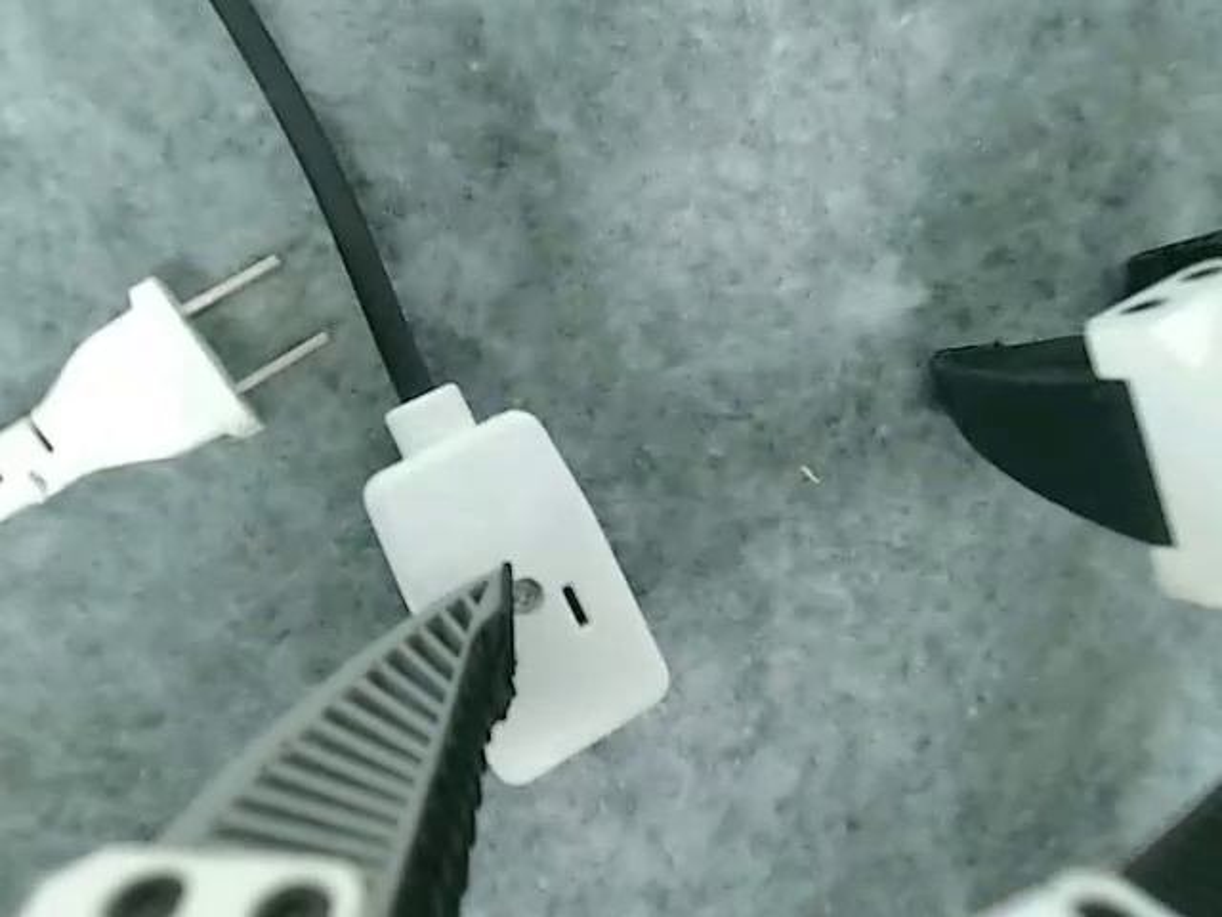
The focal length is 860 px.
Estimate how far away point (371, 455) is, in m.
0.136
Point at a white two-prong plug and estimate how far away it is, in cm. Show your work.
Location: (142, 392)
Edges: (125, 314), (173, 456)
Apparent size = sqrt((173 - 125)**2 + (456 - 314)**2) = 150 px
Real size ~ 2.1 cm
Distance from the camera = focal length * real size / apparent size = 860 * 2.1 / 150 = 12.0 cm
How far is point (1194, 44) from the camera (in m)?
0.195
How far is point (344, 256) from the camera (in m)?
0.134
